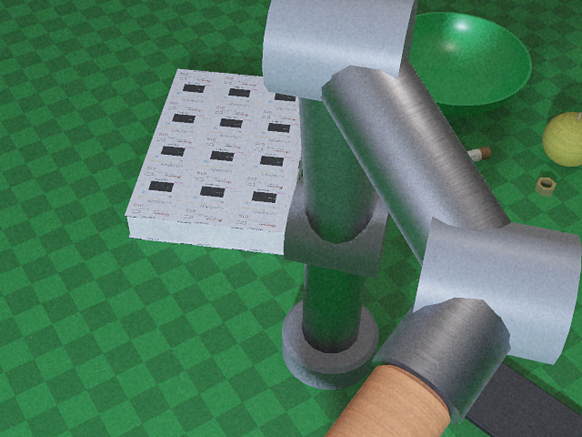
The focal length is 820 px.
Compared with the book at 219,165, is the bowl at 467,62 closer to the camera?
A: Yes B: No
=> B
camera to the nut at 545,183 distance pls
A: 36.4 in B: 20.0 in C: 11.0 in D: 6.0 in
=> A
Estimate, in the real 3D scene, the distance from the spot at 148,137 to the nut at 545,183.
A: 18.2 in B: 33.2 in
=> A
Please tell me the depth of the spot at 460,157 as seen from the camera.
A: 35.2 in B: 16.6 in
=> B
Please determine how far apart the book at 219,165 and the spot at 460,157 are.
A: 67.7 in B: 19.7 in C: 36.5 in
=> B
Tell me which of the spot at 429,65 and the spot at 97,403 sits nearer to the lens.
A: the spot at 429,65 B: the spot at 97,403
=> B
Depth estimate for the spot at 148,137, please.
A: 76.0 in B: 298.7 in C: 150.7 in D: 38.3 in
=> D
